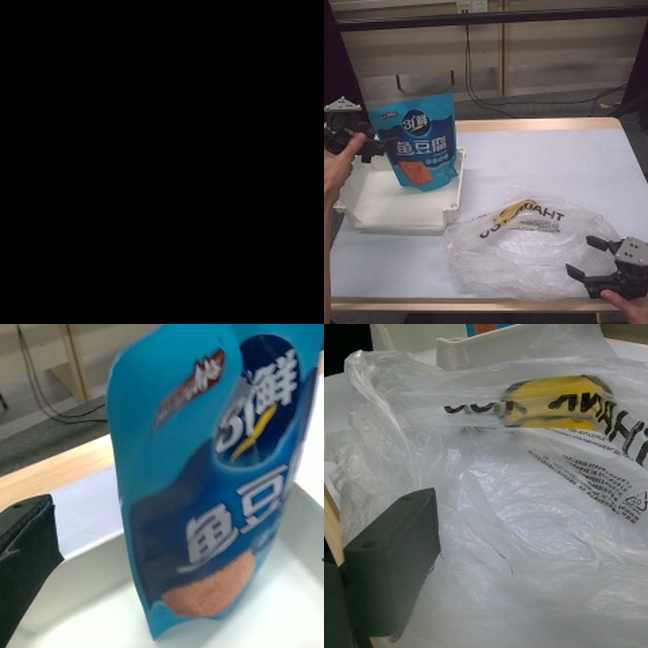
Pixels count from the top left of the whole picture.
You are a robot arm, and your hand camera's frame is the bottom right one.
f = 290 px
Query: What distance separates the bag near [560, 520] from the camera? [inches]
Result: 7.7 in
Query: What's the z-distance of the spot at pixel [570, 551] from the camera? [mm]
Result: 181 mm
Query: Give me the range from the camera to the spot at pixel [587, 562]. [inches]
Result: 6.8 in
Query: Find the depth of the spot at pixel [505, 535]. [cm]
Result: 20.0 cm
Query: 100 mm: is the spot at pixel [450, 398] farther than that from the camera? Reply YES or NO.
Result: YES
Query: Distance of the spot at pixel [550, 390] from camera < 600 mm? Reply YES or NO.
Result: YES
